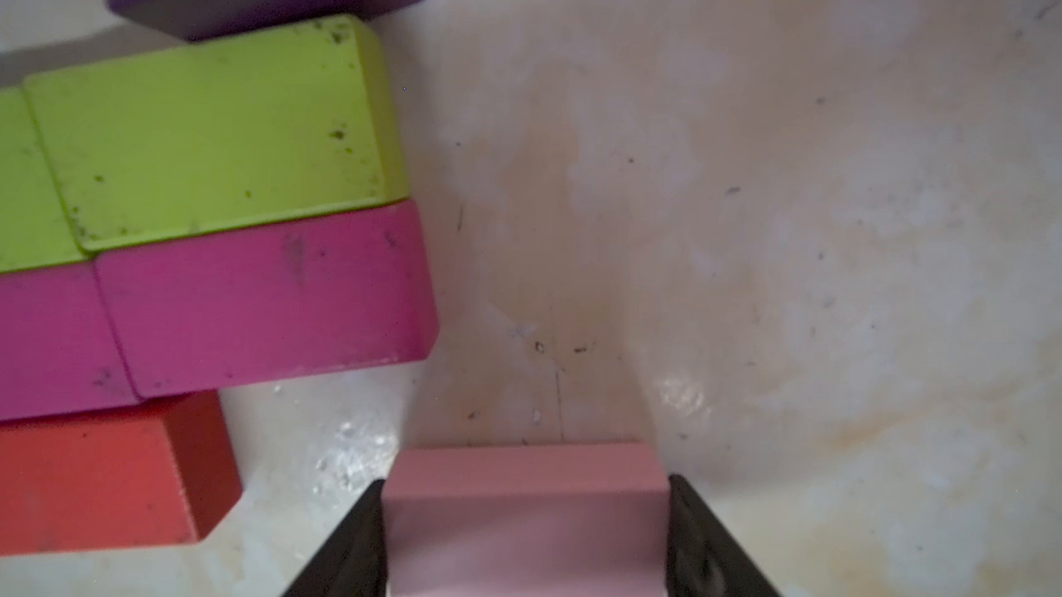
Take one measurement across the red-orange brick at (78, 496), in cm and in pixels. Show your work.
Physical size: about 3.0 cm
Opposite edges: (67, 415), (87, 551)
Apparent size = sqrt((87 - 67)^2 + (551 - 415)^2) = 137 px
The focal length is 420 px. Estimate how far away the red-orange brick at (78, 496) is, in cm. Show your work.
Depth = focal length * physical size / apparent size = 420 * 3.0 / 137 = 9.2 cm
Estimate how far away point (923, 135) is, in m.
0.087
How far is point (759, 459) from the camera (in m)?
0.103
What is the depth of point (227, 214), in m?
0.077
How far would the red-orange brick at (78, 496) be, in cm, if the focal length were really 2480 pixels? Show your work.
Depth = focal length * physical size / apparent size = 2480 * 3.0 / 137 = 54.3 cm
